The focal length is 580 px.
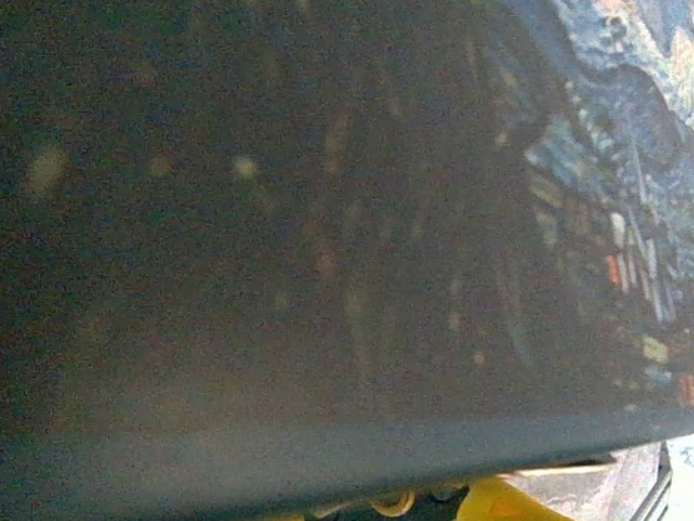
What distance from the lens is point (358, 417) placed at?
2.49 inches

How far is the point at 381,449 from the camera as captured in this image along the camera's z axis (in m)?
0.064

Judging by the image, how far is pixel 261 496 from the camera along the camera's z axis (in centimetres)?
5.5

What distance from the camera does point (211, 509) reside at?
0.052 metres
